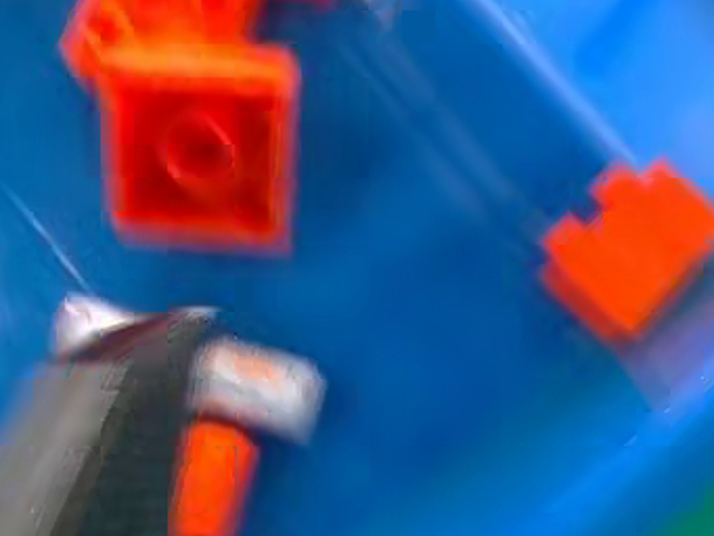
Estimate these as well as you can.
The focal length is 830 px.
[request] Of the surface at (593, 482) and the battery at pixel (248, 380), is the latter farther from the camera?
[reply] Yep.
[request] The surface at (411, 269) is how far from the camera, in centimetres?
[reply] 17.3 cm.
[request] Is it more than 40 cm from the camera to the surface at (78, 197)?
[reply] Nope.
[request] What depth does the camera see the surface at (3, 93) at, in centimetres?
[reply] 17.2 cm.
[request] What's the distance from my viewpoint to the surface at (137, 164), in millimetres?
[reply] 159 mm.
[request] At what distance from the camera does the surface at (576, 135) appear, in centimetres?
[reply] 18.0 cm.
